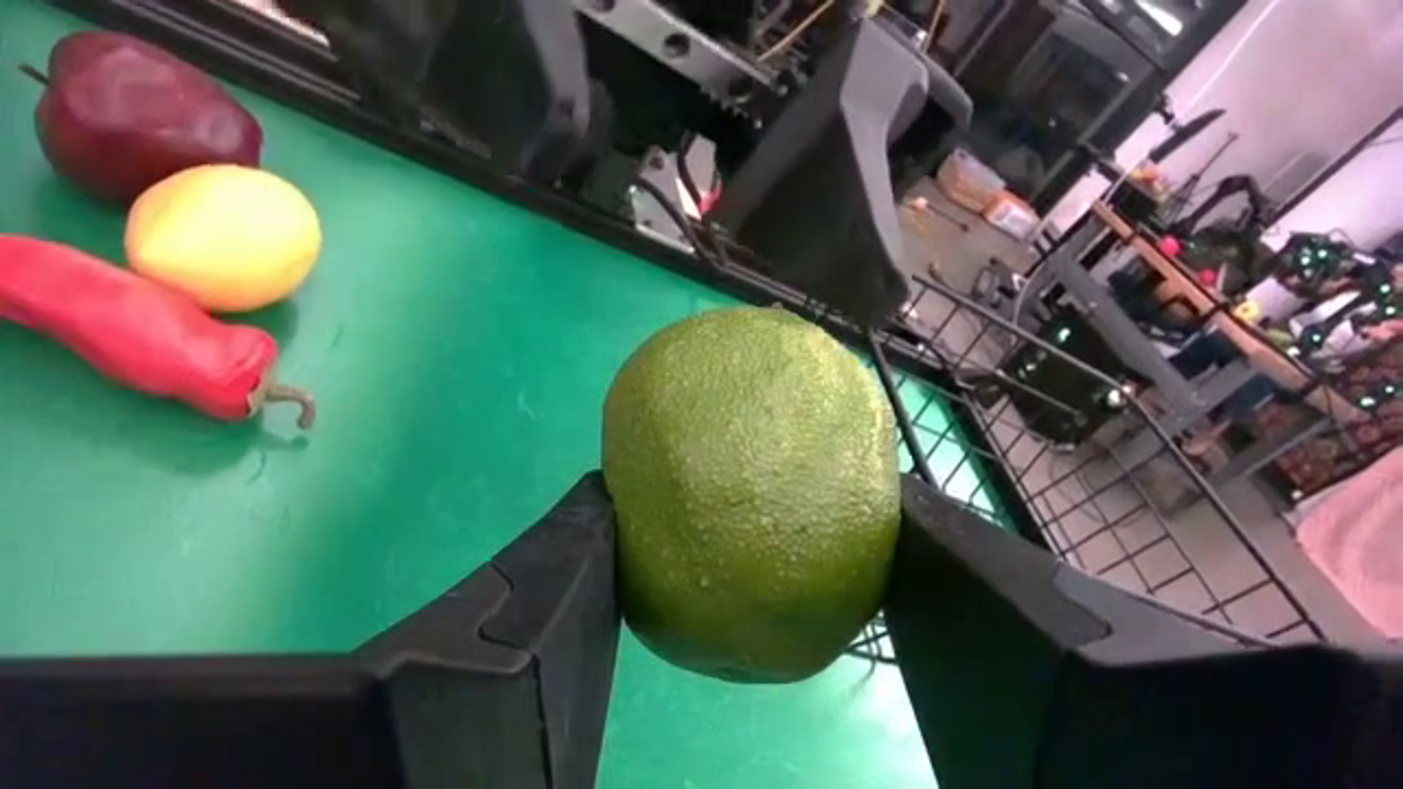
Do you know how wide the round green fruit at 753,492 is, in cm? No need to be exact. 4 cm
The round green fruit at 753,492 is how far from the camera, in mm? 87 mm
